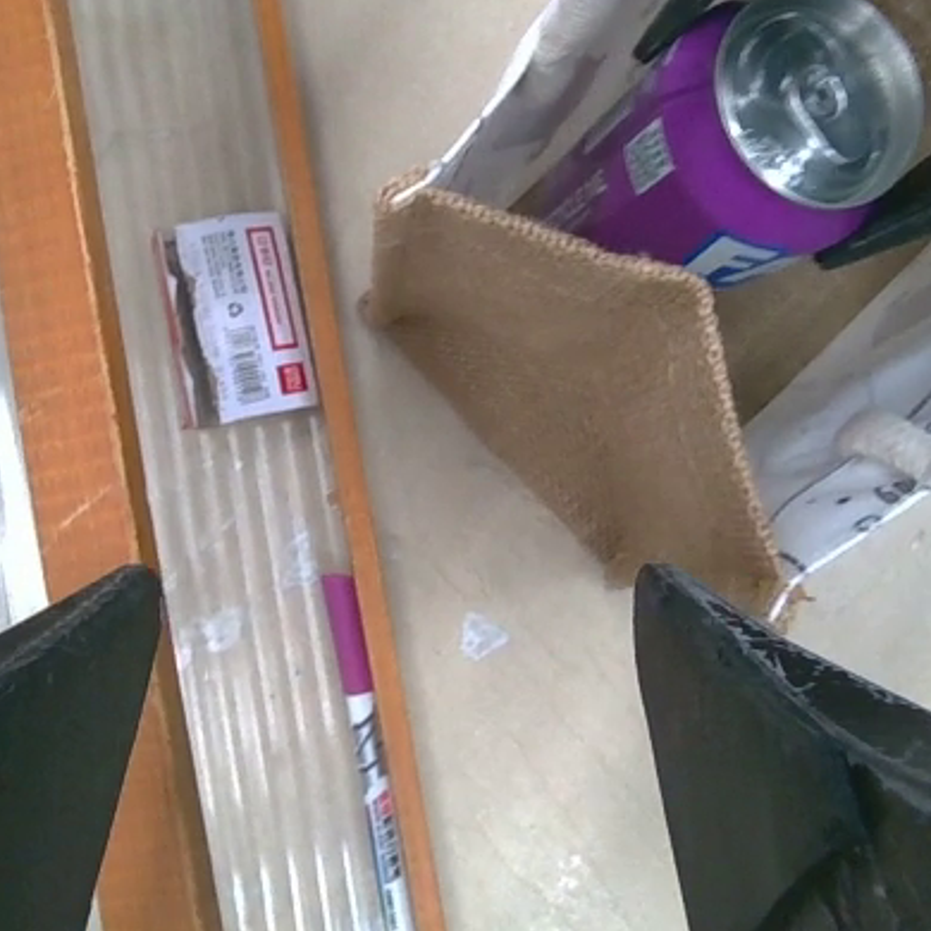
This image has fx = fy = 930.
Operator: Say whether the arm needs to shift left or right to align with the pink pen.
Robot: Left
Operator: Say whether the arm needs to shift left or right to align with the can.
Robot: Right
Operator: Report the distance the can lies ahead of the fingertips along the gripper's heading.
Robot: About 10.7 cm
Operator: Range to the pink pen?
Robot: About 31.5 cm
